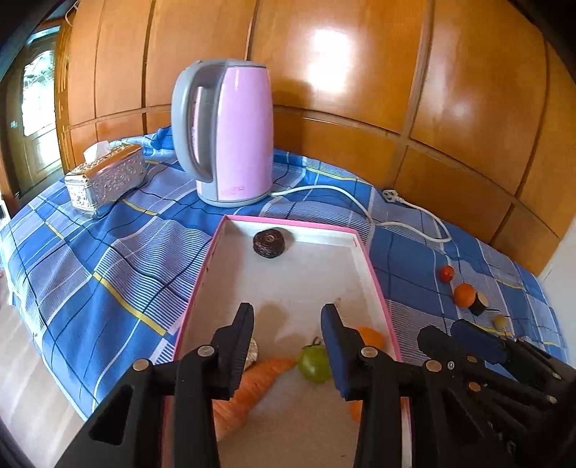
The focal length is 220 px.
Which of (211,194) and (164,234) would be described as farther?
(211,194)

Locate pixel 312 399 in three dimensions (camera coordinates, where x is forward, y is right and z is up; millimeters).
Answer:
(153, 22, -124)

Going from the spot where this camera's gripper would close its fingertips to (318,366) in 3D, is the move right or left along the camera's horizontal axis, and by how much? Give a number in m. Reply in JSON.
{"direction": "right", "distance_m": 0.025}

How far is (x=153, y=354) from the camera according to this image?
157mm

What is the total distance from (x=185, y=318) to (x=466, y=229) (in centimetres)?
65.4

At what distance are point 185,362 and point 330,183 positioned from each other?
0.477 m

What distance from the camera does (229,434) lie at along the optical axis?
0.108 metres

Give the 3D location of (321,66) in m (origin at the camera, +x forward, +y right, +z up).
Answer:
(0.348, 0.076, 0.394)

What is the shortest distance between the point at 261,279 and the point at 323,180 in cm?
32.3

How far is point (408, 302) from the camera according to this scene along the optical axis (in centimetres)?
25.7

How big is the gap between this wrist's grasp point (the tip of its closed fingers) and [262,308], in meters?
0.095

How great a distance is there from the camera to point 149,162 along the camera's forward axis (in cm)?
47.7

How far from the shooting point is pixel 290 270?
264mm

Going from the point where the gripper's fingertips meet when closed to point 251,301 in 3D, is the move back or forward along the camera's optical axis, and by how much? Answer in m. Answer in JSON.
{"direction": "forward", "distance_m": 0.093}

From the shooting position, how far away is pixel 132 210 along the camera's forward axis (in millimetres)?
337

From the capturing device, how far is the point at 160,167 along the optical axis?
1.491 ft

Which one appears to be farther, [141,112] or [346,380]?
[141,112]

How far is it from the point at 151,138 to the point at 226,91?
1.529 ft

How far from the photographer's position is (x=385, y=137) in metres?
0.410

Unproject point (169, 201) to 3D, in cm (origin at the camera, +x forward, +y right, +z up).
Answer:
(35.7, -21.4, 8.9)

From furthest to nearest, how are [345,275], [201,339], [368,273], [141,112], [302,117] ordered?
[141,112] → [302,117] → [345,275] → [368,273] → [201,339]

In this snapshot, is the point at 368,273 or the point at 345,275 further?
the point at 345,275

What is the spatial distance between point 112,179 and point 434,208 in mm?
724

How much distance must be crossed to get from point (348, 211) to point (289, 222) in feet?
0.390

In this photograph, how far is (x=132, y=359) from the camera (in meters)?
0.148

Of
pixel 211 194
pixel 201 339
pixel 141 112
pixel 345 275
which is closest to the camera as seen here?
pixel 201 339

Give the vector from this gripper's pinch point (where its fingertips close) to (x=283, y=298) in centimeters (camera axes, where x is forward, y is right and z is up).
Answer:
(10.2, -0.3, -1.7)
